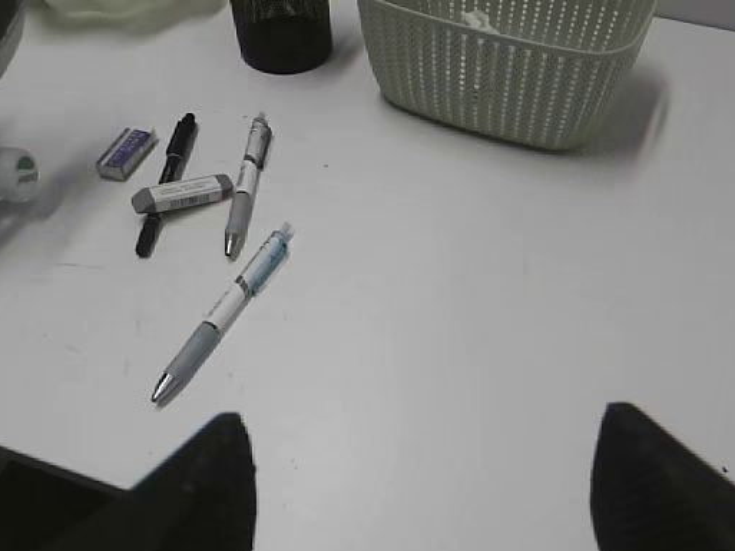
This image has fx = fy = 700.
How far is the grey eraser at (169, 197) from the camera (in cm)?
44.2
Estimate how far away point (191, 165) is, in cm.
50.0
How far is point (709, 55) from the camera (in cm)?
60.3
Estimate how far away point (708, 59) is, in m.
0.600
